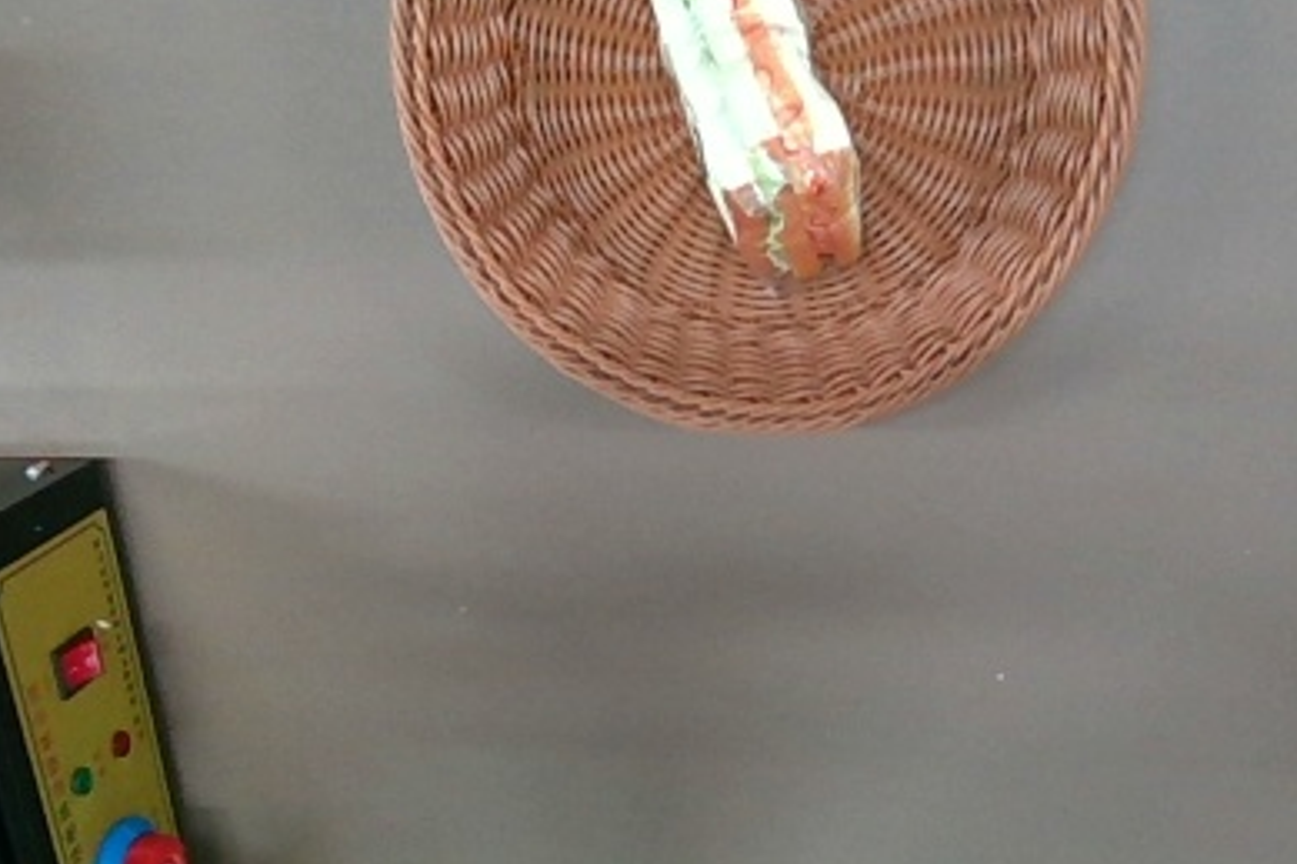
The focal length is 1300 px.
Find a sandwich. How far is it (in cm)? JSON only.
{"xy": [781, 168], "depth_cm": 44.5}
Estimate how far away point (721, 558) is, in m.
0.638
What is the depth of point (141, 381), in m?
0.626
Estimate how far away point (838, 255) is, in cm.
51.6
